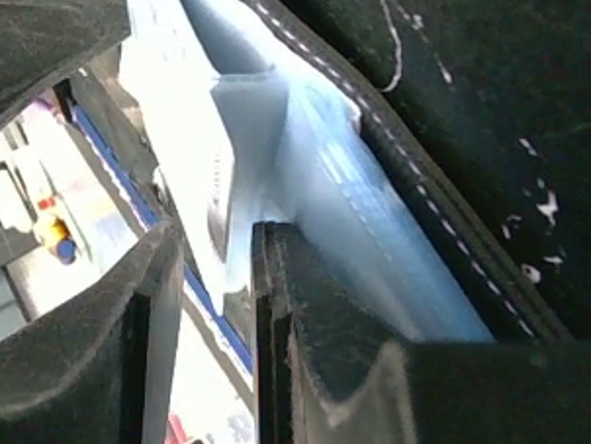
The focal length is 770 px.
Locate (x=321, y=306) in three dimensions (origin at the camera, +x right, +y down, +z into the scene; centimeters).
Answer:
(0.3, 1.0, 9.8)

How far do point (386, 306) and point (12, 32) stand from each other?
0.103 m

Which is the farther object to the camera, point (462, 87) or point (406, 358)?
point (462, 87)

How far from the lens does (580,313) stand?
0.299 feet

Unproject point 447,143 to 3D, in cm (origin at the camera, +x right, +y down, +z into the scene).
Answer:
(1.9, -1.0, 9.8)

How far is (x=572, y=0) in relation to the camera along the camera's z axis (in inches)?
2.67

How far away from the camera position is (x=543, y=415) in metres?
0.034

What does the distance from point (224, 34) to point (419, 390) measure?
0.313ft

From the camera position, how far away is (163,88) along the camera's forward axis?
0.524 feet

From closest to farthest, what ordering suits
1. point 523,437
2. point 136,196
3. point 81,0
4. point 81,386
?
point 523,437, point 81,386, point 81,0, point 136,196

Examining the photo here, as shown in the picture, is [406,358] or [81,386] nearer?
[406,358]

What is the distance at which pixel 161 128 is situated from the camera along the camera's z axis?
0.173 metres

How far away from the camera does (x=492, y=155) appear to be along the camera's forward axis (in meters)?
0.091

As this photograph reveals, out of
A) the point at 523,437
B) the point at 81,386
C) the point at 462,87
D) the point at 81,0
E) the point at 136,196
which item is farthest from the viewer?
the point at 136,196

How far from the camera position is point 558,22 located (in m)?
0.071

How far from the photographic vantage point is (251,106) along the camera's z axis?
0.122 metres

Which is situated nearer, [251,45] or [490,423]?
[490,423]

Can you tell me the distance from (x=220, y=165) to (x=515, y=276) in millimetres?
59

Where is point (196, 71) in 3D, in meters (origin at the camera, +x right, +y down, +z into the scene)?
(-0.017, -0.026, 0.129)

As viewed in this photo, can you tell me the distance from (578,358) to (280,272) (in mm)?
78

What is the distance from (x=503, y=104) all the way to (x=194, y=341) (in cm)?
32.2

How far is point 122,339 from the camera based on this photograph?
8.9 centimetres

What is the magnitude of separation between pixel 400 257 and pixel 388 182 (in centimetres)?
1.1
